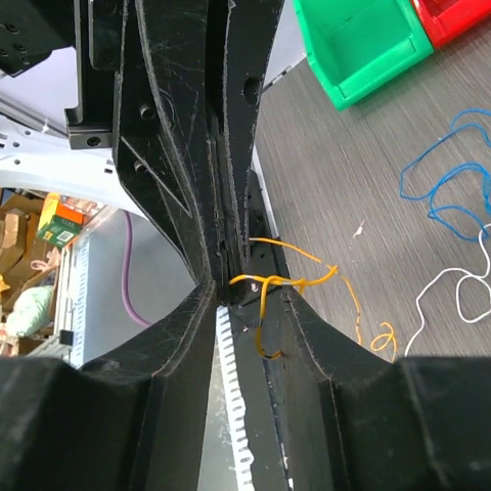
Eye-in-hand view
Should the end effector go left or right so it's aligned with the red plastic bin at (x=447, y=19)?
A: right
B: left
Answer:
A: right
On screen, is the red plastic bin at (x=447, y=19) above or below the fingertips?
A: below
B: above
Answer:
B: above
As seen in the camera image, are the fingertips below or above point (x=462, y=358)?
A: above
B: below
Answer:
A: above
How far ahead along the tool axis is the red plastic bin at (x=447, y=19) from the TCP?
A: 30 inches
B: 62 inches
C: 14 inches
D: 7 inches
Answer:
C: 14 inches
